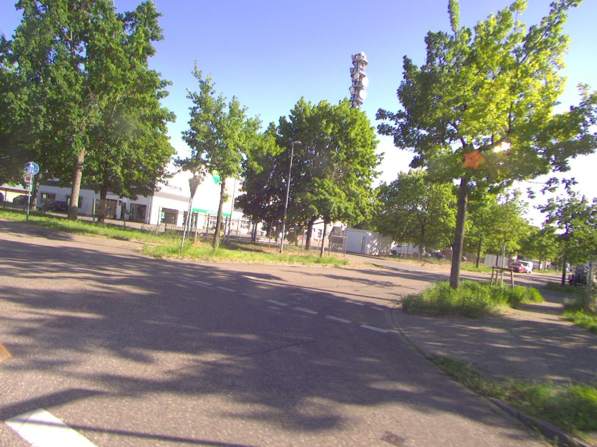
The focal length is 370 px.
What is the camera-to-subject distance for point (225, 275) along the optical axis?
1097 centimetres

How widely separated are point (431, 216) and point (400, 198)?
224 inches

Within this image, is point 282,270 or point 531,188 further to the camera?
point 282,270

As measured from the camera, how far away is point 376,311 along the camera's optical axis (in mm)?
8588

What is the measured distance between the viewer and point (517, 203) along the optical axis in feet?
50.7

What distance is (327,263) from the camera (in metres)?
20.8

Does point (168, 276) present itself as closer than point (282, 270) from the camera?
Yes

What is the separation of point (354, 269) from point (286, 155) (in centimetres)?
964

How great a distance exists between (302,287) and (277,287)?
96 centimetres

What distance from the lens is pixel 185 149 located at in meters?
17.3

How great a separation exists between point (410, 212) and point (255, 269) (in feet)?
92.6

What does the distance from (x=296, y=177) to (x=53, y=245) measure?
646 inches

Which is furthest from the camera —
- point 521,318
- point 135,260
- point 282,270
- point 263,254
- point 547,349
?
point 263,254

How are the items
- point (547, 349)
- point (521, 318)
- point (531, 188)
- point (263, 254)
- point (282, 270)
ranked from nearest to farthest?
1. point (547, 349)
2. point (521, 318)
3. point (531, 188)
4. point (282, 270)
5. point (263, 254)

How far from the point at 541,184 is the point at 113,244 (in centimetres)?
1514

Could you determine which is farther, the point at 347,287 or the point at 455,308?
the point at 347,287

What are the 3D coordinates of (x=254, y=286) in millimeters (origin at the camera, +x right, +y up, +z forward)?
(-1182, -1628, 9832)

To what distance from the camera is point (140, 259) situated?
12.7m

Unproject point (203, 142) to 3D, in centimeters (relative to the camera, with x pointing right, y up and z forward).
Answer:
(-407, 331, 1564)

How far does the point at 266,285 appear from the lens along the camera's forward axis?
400 inches

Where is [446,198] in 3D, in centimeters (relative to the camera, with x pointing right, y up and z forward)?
(1506, 240, 3818)

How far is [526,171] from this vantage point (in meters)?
8.92

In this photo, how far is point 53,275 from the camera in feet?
23.9
